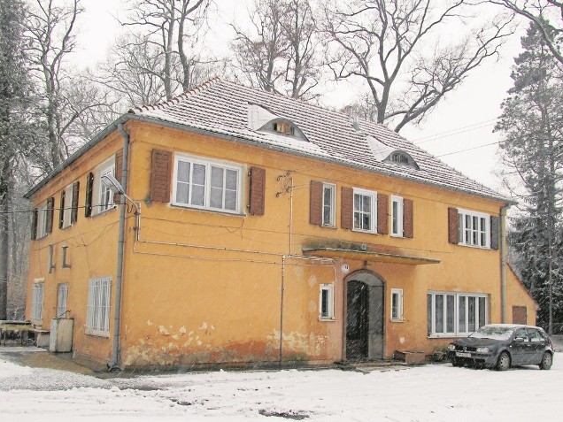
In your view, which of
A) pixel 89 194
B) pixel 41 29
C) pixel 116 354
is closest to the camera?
pixel 116 354

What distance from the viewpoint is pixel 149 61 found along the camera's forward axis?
32104 mm

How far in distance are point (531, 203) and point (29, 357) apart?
102 feet

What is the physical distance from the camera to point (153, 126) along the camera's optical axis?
14708mm

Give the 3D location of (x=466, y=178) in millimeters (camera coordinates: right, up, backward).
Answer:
(7313, 1298, -23614)

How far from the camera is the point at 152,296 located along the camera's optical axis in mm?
14294

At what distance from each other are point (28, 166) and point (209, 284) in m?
20.0

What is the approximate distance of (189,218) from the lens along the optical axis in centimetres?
1511

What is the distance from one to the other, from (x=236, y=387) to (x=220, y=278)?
3588 millimetres

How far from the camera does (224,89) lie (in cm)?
1908

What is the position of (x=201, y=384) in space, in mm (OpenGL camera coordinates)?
(-1715, -3714, -12768)

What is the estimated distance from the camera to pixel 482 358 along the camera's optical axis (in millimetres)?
17601

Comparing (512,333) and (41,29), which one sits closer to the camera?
(512,333)

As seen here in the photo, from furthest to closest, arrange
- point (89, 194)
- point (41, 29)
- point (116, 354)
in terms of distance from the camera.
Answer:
point (41, 29) → point (89, 194) → point (116, 354)

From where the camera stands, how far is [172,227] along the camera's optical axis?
14.8 meters

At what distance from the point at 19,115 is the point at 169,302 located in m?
18.1

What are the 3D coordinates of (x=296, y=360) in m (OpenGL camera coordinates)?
(0.43, -4.18, -16.66)

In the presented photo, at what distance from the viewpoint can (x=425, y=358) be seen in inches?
775

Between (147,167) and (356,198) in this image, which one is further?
(356,198)

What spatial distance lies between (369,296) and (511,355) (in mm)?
4532

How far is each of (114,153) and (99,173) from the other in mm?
1884

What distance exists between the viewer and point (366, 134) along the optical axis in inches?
873

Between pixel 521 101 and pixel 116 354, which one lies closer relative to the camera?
pixel 116 354
